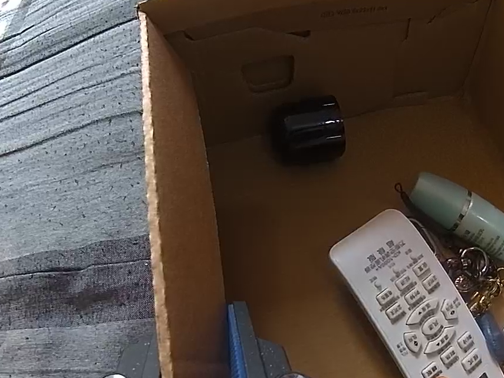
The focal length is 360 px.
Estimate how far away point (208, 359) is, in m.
0.098
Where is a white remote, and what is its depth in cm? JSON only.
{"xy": [421, 326], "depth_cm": 14.2}
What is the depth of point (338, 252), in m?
0.166
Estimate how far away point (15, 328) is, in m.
0.212
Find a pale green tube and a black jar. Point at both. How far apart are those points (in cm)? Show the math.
Pale green tube: pixel (474, 220), depth: about 15.2 cm
Black jar: pixel (312, 129), depth: about 19.1 cm
Gap across the image: about 9.7 cm
Depth gap = 19.1 - 15.2 = 3.9 cm
Straight-line distance = sqrt(gap across the image^2 + depth gap^2) = sqrt(9.7^2 + 3.9^2) = 10.5 cm
